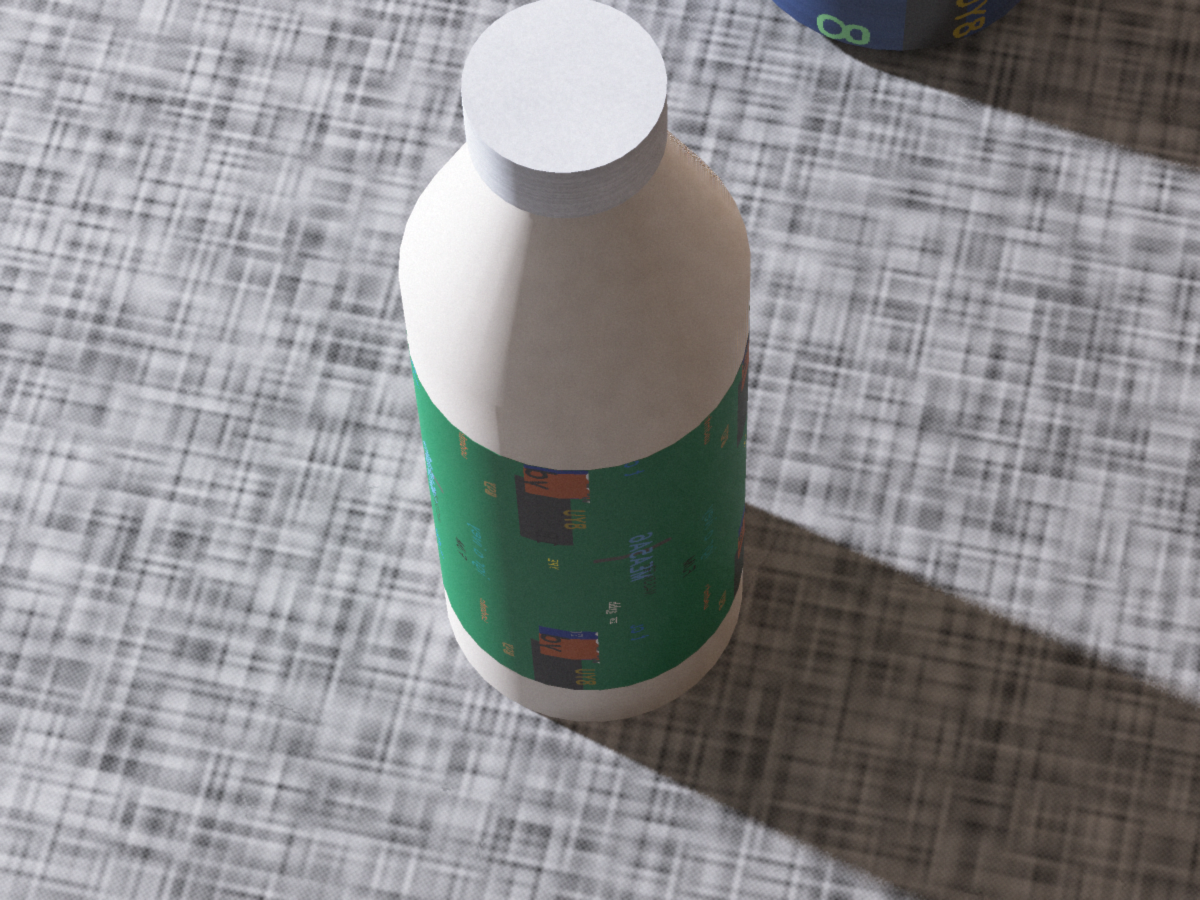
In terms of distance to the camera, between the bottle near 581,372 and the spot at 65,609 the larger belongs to the spot at 65,609.
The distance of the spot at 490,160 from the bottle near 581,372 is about 44 mm.
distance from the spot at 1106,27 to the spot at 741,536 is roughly 153 mm
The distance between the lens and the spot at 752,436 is 709 mm.
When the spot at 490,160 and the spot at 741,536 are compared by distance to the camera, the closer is the spot at 490,160.
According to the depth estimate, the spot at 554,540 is 614 mm from the camera.
